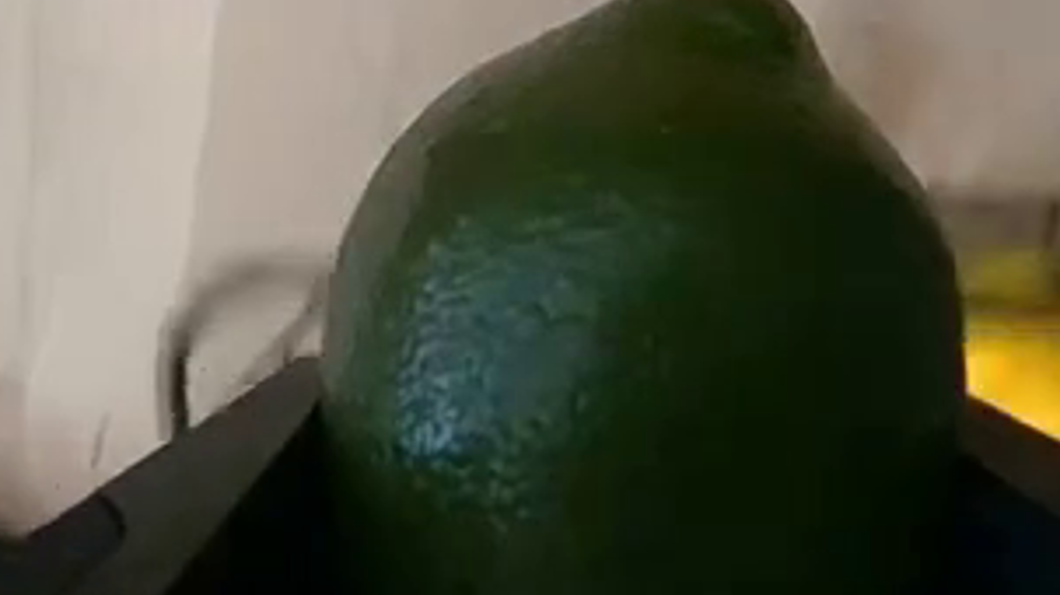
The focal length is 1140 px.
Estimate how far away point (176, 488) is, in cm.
7.6
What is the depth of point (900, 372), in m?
0.077
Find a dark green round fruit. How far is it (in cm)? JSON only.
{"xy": [648, 365], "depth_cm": 7.3}
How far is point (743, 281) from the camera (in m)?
0.073
